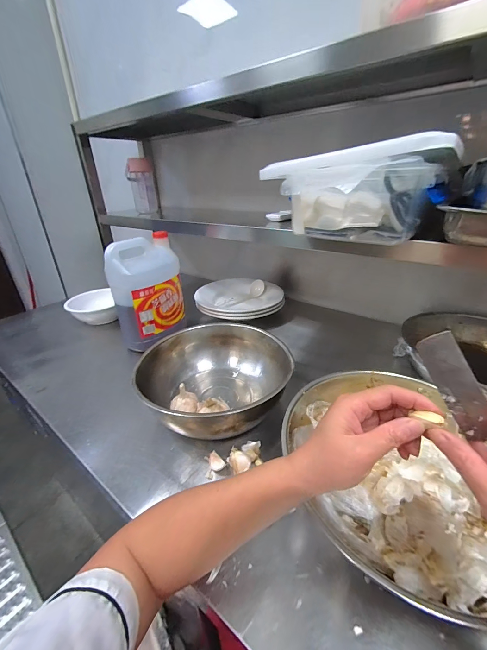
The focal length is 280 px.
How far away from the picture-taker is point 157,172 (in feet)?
4.161

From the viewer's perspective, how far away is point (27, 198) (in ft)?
4.737

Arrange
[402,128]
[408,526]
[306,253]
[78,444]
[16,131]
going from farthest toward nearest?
[16,131]
[306,253]
[402,128]
[78,444]
[408,526]

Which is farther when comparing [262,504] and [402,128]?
[402,128]

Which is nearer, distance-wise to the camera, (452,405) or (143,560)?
(452,405)

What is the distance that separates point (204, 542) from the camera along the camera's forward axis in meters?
0.284

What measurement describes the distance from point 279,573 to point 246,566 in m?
0.039

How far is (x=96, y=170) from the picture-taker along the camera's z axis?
1.068 m

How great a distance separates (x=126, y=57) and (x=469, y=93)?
154.2cm

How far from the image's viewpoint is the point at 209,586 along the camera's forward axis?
32.7 cm

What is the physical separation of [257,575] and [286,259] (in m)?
1.059

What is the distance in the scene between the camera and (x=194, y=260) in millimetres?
1297

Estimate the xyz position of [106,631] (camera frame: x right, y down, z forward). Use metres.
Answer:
(-0.107, 0.239, 0.224)

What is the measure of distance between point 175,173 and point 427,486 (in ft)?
4.579

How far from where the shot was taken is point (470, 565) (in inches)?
11.92

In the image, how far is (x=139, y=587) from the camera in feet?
0.880

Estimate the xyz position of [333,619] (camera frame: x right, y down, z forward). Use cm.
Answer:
(9.4, 30.6, 29.7)

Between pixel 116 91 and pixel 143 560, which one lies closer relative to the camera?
pixel 143 560

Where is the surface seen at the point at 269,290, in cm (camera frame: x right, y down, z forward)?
(9.3, -12.5, 98.3)

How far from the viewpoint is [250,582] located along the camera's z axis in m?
0.327

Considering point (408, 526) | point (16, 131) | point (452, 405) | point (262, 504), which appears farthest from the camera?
point (16, 131)

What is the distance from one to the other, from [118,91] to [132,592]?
77.11 inches

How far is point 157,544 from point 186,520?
0.035 metres
